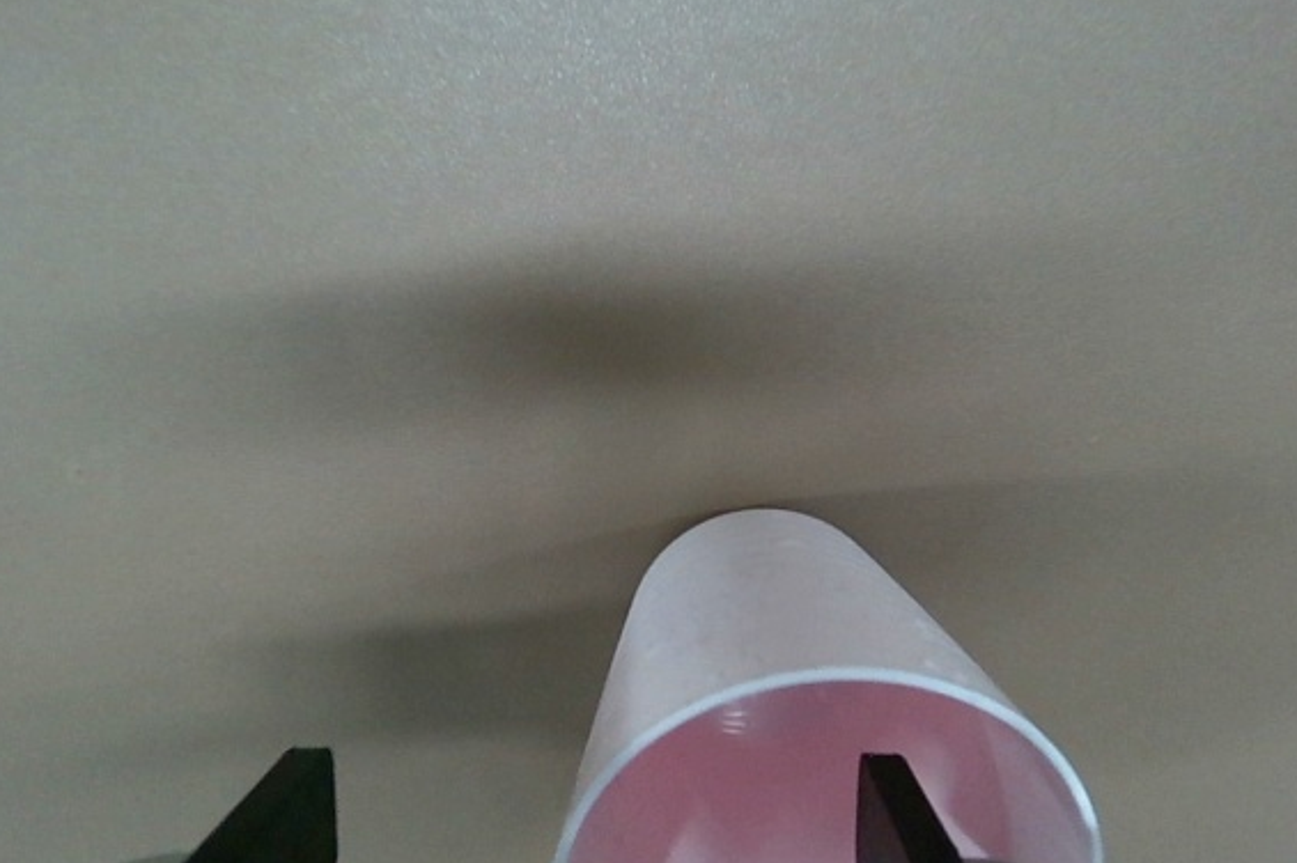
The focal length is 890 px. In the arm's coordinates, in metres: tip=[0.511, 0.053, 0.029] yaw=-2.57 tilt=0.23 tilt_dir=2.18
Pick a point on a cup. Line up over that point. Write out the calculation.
Cup: at (774, 657)
Spot straight below the gripper: (600, 773)
Offset right in the picture: about 0.027 m
Offset up in the picture: about 0.043 m
Picture right, in the arm's axes = (cos(yaw), sin(yaw)) = (cos(-2.57), sin(-2.57)) = (-0.841, -0.541)
Picture up, in the arm's axes = (-sin(yaw), cos(yaw)) = (0.541, -0.841)
Move = offset right * picture right + offset up * picture up = 0.027 * (-0.841, -0.541) + 0.043 * (0.541, -0.841) = (0.001, -0.051) m
Goal = tip + move = (0.511, 0.053) + (0.001, -0.051) = (0.512, 0.002) m
Distance to move = sqrt(0.001^2 + (-0.051)^2) = 0.051 m
Lined up to begin with (within 0.02 m)? 0.051 >= 0.02, so no
